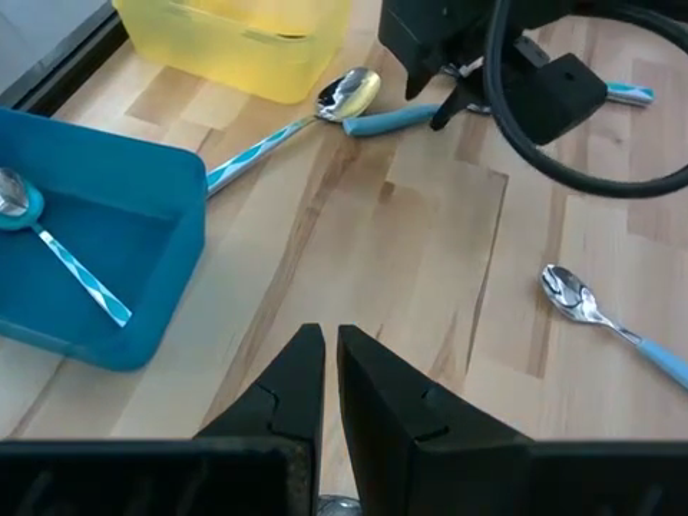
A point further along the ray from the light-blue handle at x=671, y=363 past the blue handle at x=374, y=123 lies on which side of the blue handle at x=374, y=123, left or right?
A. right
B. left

B. left

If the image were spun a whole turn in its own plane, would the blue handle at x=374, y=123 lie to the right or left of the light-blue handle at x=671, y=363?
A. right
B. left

B. left

